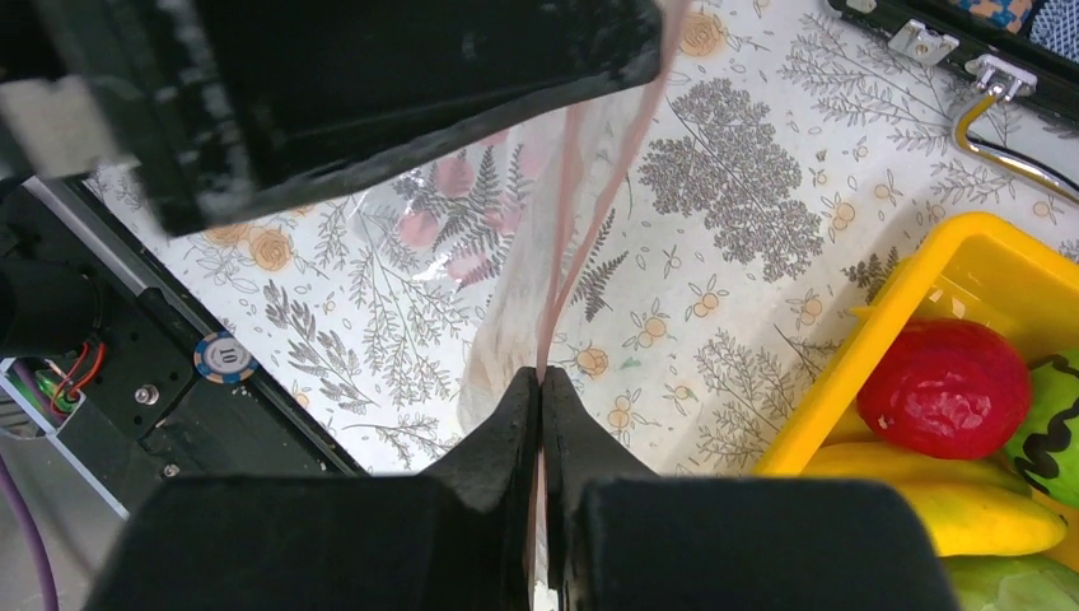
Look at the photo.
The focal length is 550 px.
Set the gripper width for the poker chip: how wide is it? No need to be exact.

about 4 centimetres

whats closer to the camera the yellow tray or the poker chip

the yellow tray

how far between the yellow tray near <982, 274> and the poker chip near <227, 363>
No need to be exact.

about 46 centimetres

